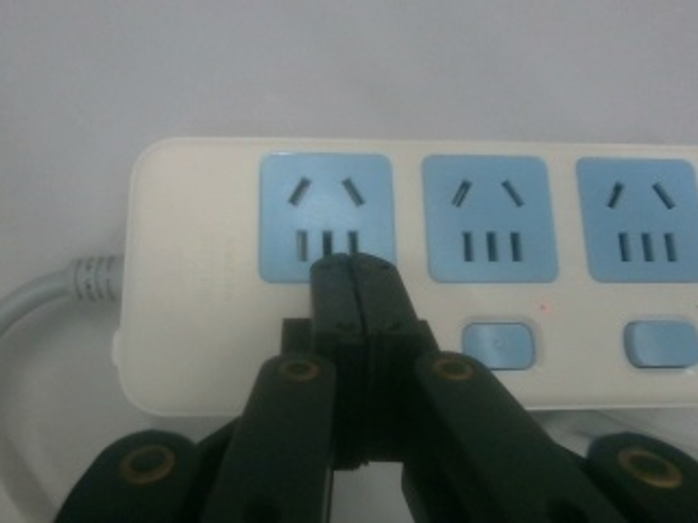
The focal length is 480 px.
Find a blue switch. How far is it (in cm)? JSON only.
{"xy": [662, 343], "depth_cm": 11.8}
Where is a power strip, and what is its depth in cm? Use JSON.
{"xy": [572, 249], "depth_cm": 12.2}
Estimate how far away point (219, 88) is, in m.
0.159
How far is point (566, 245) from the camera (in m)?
0.122
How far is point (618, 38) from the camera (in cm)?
17.1
